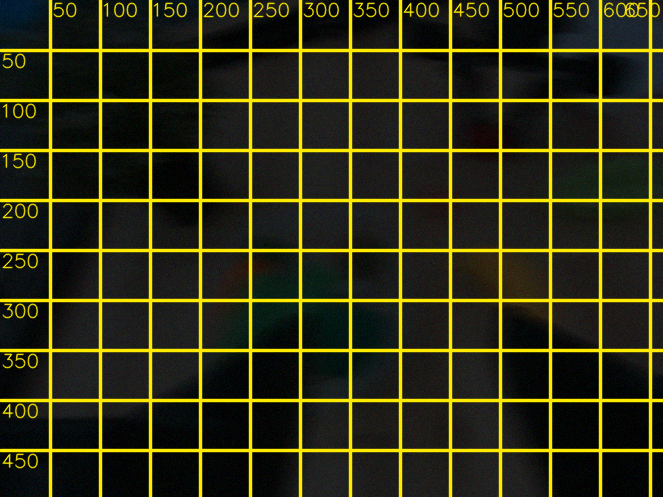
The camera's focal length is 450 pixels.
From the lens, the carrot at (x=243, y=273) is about 37 cm away.
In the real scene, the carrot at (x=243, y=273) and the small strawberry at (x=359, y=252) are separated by 10 cm, point to point.
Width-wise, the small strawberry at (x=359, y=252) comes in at 3 cm.
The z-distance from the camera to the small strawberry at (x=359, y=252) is 36 cm.
